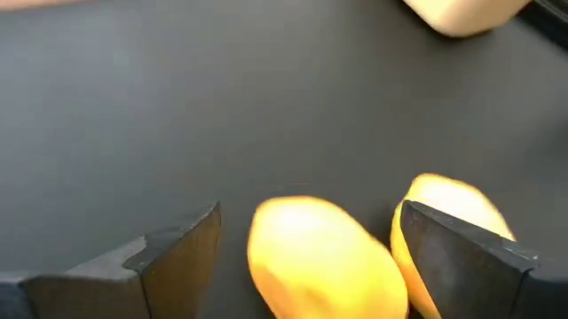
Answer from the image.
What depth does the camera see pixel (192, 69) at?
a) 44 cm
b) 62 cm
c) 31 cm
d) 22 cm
d
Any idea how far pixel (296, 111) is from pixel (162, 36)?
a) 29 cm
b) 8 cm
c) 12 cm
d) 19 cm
c
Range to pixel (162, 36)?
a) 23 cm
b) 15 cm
a
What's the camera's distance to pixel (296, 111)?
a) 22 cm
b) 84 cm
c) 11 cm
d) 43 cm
a
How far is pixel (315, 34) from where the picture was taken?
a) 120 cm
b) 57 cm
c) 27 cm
c
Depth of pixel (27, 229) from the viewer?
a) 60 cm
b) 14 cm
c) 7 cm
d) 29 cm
b
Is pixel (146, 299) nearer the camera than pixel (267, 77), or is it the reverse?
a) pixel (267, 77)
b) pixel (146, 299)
b
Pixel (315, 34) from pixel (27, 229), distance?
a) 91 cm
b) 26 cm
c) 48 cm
b
